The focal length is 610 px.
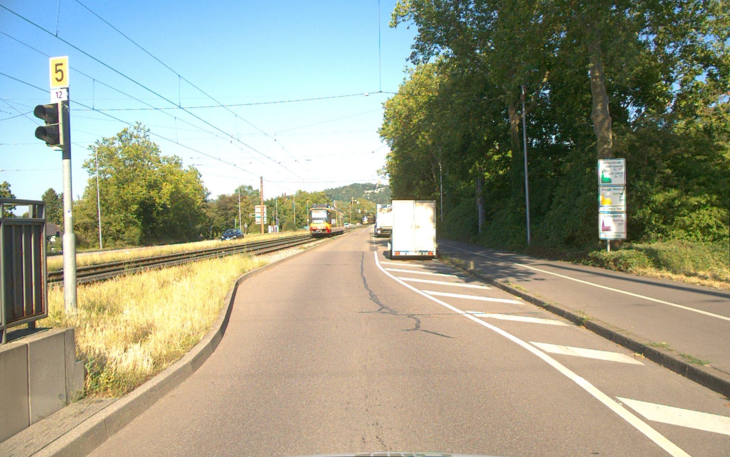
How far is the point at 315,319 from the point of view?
10.1 m

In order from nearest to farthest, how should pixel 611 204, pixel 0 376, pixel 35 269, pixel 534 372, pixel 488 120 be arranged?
pixel 0 376 → pixel 35 269 → pixel 534 372 → pixel 611 204 → pixel 488 120

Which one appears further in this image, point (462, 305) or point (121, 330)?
point (462, 305)

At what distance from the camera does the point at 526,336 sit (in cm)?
846

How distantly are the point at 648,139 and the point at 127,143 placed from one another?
66194 mm

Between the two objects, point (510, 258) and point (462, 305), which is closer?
point (462, 305)

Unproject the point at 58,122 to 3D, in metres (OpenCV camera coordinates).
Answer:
(-4.10, -1.28, 8.05)

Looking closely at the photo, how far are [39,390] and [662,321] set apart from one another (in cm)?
777

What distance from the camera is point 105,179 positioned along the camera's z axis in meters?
74.5

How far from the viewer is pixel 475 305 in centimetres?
1178

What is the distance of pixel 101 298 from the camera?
9272 mm

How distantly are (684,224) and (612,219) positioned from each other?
6.50 feet

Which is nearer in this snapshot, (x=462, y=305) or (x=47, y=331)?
(x=47, y=331)

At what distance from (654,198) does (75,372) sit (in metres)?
17.3

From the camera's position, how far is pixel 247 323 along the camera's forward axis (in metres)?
9.63

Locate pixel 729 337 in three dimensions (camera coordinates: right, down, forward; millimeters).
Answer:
(4290, 1287, 7343)

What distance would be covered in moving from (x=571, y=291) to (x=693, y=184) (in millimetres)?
8000

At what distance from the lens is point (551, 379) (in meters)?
6.06

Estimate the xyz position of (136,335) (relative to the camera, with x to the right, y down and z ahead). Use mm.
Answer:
(-2696, 1209, 7062)

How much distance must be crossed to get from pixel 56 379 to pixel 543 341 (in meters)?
5.82

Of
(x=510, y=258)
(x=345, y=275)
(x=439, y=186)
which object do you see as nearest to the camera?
(x=345, y=275)

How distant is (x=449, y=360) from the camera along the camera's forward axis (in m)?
7.05

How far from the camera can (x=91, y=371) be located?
5085 mm
